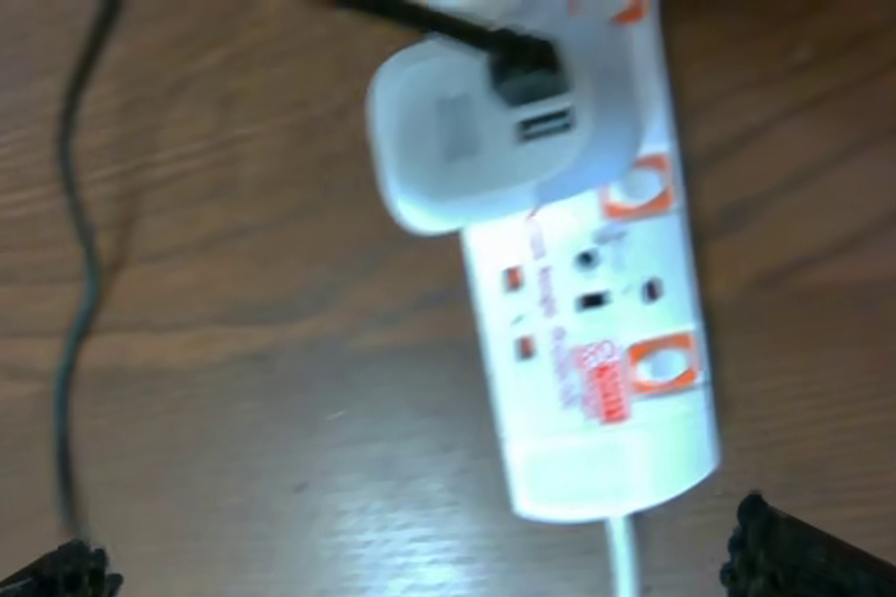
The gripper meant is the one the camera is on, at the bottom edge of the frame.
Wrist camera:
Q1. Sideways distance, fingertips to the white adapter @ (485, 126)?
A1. 2.3 centimeters to the right.

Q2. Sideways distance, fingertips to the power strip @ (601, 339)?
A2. 6.4 centimeters to the right.

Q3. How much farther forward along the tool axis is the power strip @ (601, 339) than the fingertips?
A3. 10.5 centimeters in the pointing direction.

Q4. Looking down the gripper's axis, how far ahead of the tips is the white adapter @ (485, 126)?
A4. 9.5 centimeters from the fingertips.

